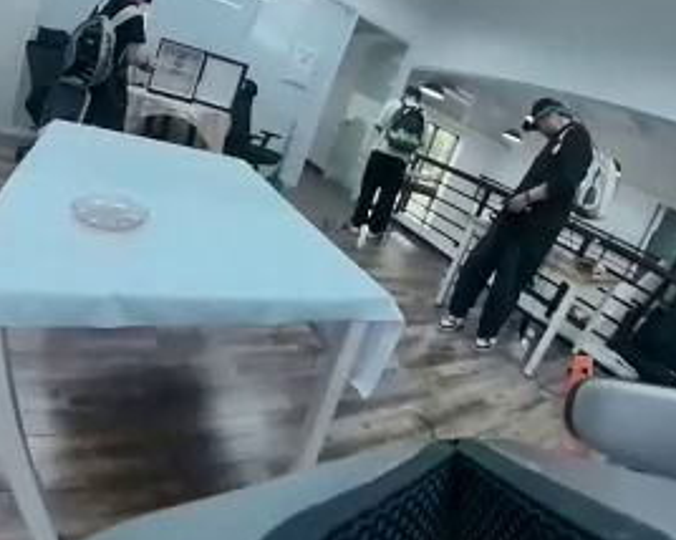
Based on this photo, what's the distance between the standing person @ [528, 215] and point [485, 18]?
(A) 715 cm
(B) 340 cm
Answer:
B
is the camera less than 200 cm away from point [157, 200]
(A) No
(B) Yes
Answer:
B
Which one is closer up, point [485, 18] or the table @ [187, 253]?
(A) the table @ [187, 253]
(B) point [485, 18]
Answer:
A
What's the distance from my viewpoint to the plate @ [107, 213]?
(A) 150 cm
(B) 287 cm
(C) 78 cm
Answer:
C
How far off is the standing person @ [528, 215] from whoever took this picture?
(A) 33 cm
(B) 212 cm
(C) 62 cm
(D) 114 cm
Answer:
B
